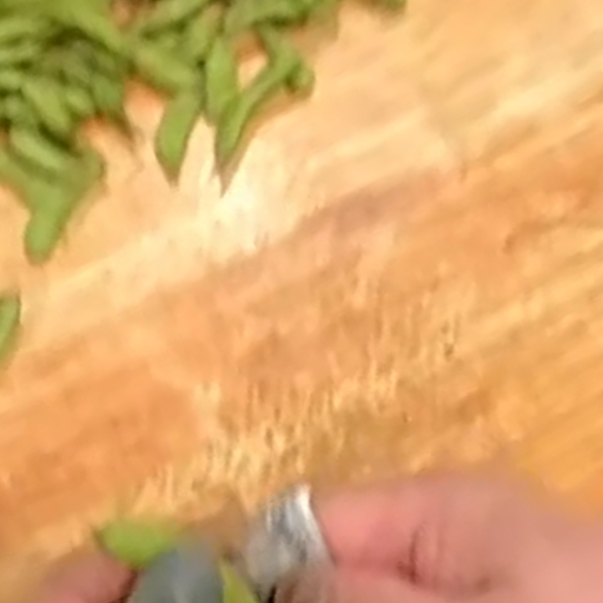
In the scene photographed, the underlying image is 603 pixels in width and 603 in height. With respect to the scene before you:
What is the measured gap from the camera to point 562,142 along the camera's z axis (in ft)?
1.499

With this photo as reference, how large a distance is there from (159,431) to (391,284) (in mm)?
106

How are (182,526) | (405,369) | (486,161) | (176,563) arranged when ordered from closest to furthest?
(176,563) → (182,526) → (405,369) → (486,161)

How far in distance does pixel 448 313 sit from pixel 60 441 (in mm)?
150

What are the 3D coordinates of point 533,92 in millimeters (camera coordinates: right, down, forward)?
(96, -87, 471)

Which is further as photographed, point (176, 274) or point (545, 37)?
point (545, 37)

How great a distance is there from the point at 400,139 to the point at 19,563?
23.1 cm

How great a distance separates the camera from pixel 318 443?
0.377 meters

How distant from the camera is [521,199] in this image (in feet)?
1.441

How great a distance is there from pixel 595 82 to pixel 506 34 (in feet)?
0.143

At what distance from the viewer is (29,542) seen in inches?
13.85

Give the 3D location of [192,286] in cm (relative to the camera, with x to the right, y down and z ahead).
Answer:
(-4.2, -0.6, 40.8)

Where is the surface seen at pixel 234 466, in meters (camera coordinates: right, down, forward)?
(-0.023, 0.057, 0.370)

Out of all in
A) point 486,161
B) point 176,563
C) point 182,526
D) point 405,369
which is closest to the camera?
point 176,563

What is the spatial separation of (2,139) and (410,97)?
0.172 meters

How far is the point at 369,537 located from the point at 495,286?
16.6 centimetres

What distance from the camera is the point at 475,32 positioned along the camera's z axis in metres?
0.486

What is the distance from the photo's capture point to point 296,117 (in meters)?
0.458

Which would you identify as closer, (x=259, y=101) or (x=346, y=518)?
(x=346, y=518)

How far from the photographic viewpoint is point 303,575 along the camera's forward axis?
27.5cm

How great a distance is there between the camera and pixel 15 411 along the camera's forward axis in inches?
14.77

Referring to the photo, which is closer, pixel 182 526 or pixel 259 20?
pixel 182 526

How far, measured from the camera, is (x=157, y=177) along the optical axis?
1.434 feet
